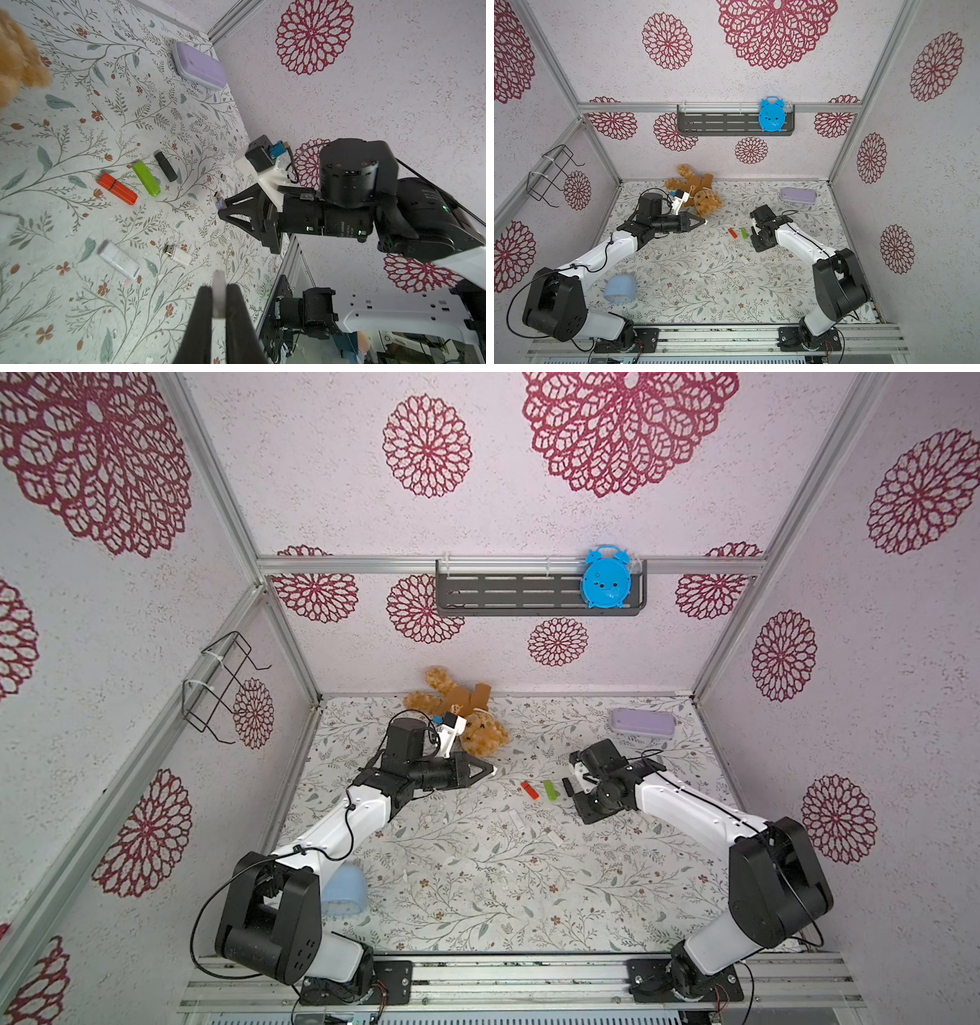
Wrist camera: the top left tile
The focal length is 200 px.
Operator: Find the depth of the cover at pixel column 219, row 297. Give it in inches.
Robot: about 3.3 inches
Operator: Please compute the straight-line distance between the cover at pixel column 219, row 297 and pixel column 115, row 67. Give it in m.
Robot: about 0.379 meters
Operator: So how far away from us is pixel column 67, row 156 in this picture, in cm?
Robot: about 22.6 centimeters
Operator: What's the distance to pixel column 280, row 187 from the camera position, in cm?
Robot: about 26.5 centimeters
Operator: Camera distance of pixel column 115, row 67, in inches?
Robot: about 12.5 inches
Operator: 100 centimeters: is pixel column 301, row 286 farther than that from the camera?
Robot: no
